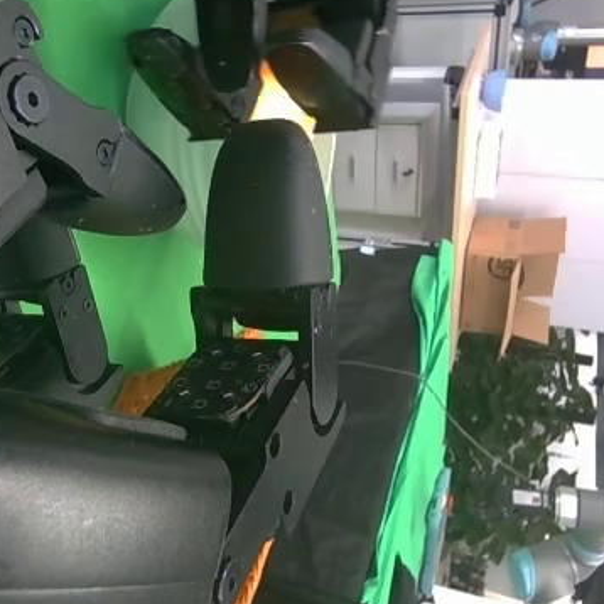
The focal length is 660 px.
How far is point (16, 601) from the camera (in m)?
0.083
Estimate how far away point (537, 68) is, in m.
2.539
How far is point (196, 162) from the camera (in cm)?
38.0
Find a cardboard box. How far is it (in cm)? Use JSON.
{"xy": [513, 253], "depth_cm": 221.3}
